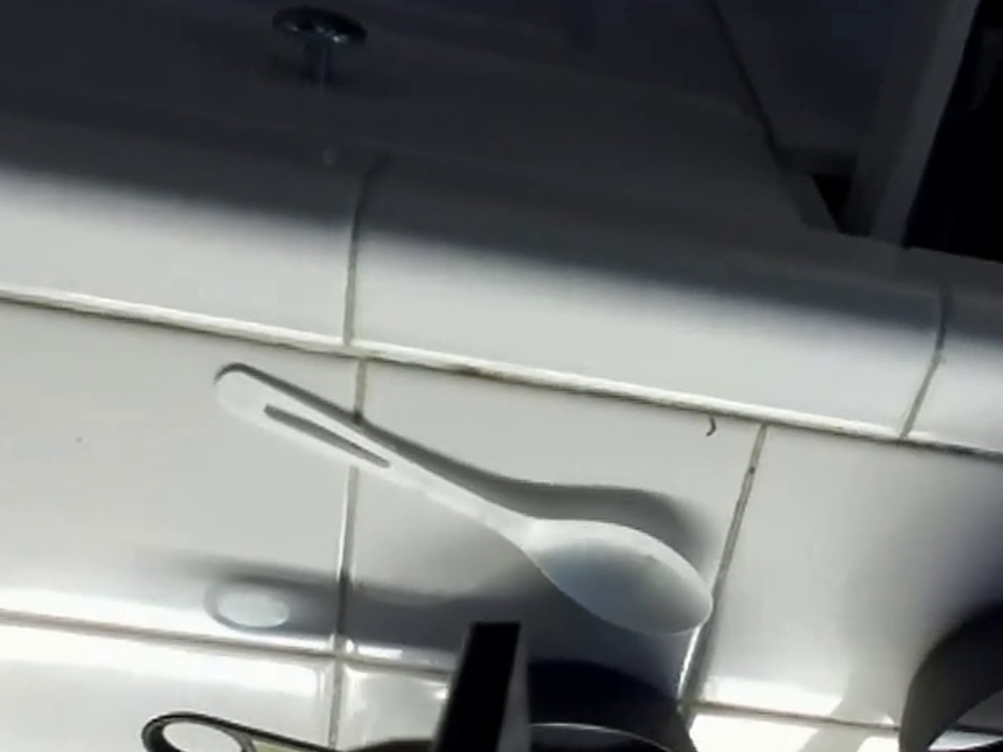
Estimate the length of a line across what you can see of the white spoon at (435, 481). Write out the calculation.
Physical size ≈ 15.4 cm
Opposite edges: (219, 373), (706, 616)
Apparent size = √((706 − 219)² + (616 − 373)²) = 544 px
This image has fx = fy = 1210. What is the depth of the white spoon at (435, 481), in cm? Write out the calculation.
Distance = focal length × physical size / apparent size = 1210 × 15.4 / 544 = 34.3 cm
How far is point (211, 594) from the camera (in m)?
0.36
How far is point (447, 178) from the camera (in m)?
0.32
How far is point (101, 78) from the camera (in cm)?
36.9
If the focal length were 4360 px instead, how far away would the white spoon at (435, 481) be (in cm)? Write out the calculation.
Distance = focal length × physical size / apparent size = 4360 × 15.4 / 544 = 123.4 cm
